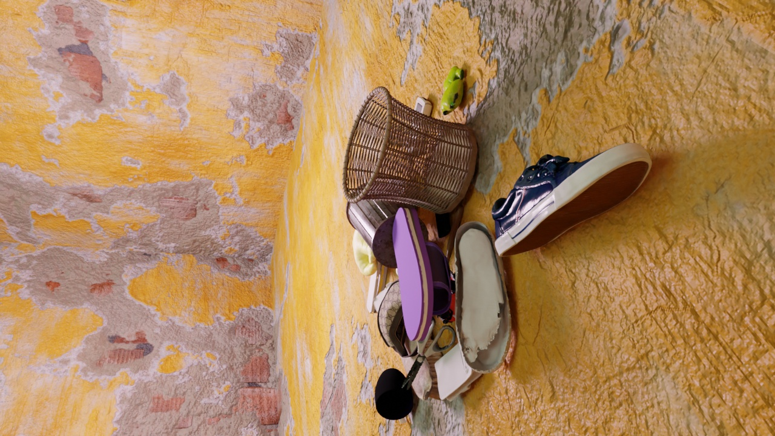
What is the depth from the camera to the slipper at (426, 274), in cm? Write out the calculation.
Edges: (405, 207), (422, 341)
Physical span parallel to the image plane ≈ 24.3 cm
Span in pixels = √((422 − 405)² + (341 − 207)²) = 135 px
Focal length ≈ 560 px
Depth = focal length × physical span ÷ span in pixels = 560 × 24.3 ÷ 135 = 100.8 cm
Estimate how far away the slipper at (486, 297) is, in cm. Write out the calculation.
Edges: (482, 223), (484, 373)
Physical span parallel to the image plane ≈ 24.9 cm
Span in pixels = √((484 − 482)² + (373 − 223)²) = 150 px
Depth = focal length × physical span ÷ span in pixels = 560 × 24.9 ÷ 150 = 93.0 cm
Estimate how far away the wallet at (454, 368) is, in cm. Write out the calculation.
Edges: (440, 399), (477, 372)
Physical span parallel to the image plane ≈ 8.5 cm
Span in pixels = √((477 − 440)² + (399 − 372)²) = 46 px
Depth = focal length × physical span ÷ span in pixels = 560 × 8.5 ÷ 46 = 103.5 cm
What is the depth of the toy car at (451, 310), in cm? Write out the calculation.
Edges: (450, 272), (449, 323)
Physical span parallel to the image plane ≈ 9.7 cm
Span in pixels = √((450 − 449)² + (323 − 272)²) = 51 px
Depth = focal length × physical span ÷ span in pixels = 560 × 9.7 ÷ 51 = 106.5 cm
